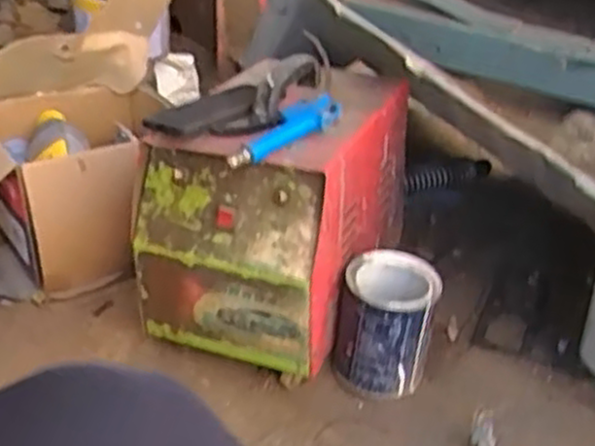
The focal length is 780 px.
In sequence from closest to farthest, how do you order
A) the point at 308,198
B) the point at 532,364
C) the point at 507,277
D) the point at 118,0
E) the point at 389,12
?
the point at 308,198 < the point at 532,364 < the point at 507,277 < the point at 118,0 < the point at 389,12

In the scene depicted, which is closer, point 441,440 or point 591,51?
point 441,440

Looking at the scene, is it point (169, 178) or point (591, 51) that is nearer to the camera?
point (169, 178)

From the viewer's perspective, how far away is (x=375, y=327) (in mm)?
827

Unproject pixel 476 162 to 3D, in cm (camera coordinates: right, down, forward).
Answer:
(30.5, -10.3, 130.9)

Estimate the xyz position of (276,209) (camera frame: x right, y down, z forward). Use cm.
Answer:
(-2.1, -1.4, 81.4)

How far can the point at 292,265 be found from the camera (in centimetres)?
80.9

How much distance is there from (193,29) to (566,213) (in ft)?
2.848

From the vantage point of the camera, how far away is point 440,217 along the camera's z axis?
1209mm

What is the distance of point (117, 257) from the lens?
101.9 centimetres

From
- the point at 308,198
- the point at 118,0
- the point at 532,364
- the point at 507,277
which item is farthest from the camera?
the point at 118,0

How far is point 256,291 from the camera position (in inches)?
32.74

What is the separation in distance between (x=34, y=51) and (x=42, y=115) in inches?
4.09

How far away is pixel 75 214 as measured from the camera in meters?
1.005

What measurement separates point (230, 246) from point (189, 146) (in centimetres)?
11.6

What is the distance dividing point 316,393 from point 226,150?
11.67 inches

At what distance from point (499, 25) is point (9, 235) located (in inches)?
35.84

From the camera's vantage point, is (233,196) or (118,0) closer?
(233,196)

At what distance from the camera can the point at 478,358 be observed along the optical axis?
943 mm

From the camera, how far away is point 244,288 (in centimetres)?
83.6

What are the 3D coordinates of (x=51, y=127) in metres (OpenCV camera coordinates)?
(-0.336, -0.130, 1.107)

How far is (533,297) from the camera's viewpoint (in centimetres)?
103.4

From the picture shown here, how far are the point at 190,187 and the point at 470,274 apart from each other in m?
0.456
